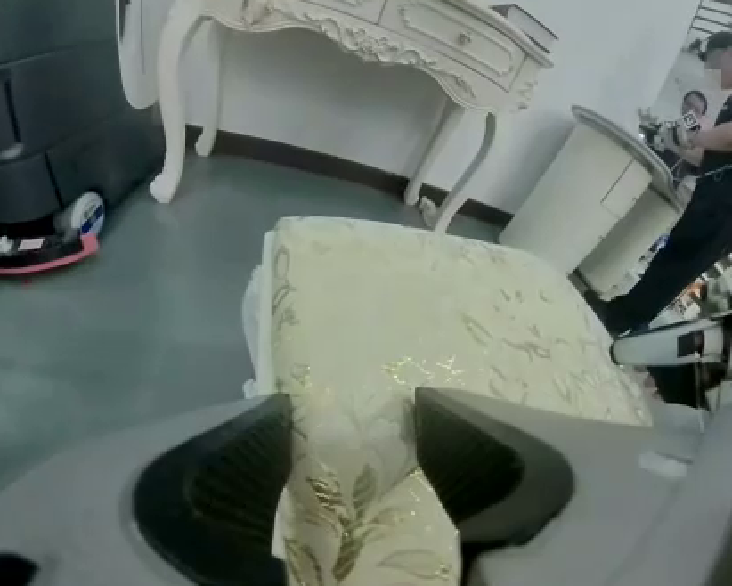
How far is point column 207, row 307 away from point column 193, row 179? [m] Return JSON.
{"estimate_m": 0.545}
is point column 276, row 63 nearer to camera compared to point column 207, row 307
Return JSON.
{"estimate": false}
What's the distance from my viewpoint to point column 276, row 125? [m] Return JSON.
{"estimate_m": 0.911}
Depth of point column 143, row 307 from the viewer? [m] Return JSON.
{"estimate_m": 0.466}
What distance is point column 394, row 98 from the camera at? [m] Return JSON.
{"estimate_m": 0.903}
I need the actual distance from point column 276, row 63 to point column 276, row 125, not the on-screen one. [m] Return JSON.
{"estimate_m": 0.242}
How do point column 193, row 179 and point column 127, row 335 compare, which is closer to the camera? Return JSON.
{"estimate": "point column 127, row 335"}
